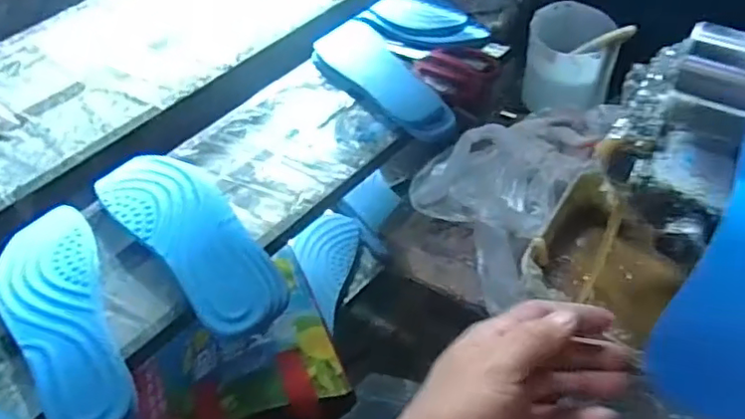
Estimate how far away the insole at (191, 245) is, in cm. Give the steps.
Edge pixels: (129, 160), (268, 324)
Real size ≈ 20.9 cm
Apparent size = √((268 - 129)² + (324 - 160)²) = 215 px
Focal length ≈ 610 px
Distance from the camera = focal length · real size / apparent size = 610 · 20.9 / 215 = 59.3 cm
